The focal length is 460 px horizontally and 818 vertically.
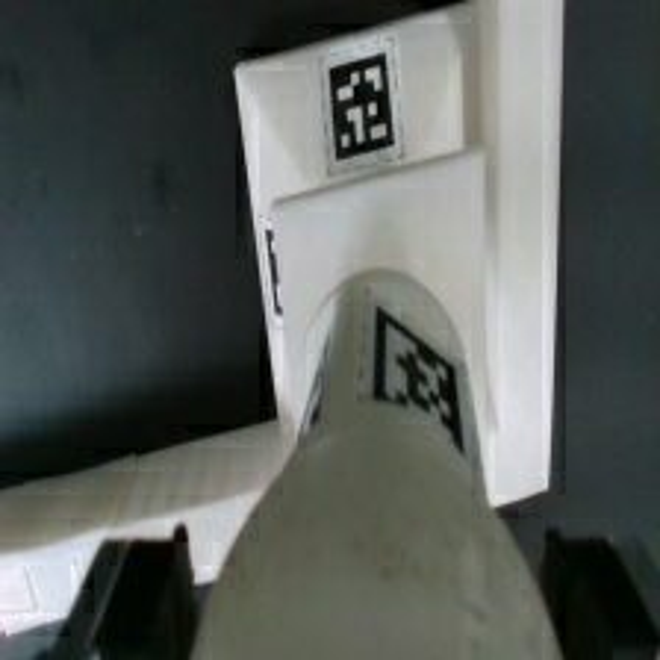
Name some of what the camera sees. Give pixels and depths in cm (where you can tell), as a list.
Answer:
- bulb (384, 443)
- rail (119, 502): 19.2 cm

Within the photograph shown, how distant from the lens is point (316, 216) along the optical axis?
0.124 m

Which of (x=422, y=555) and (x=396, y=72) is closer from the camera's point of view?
(x=422, y=555)

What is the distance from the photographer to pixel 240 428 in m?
0.208

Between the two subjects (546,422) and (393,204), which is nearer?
(393,204)

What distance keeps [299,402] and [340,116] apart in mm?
62

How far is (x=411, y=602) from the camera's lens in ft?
0.193

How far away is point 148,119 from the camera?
0.176 metres

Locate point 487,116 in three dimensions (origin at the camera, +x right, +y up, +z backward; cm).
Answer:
(5.3, 4.1, -16.2)

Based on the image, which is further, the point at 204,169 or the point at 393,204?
the point at 204,169

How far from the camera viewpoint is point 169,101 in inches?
6.90

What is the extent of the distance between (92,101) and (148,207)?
0.028 metres

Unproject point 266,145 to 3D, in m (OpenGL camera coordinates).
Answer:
(-0.025, 0.036, -0.168)

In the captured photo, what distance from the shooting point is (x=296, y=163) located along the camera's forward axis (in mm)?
164

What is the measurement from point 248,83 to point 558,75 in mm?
103

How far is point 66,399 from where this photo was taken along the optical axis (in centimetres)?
20.0

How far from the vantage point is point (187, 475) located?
195 millimetres

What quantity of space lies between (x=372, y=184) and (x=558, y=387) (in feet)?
0.427
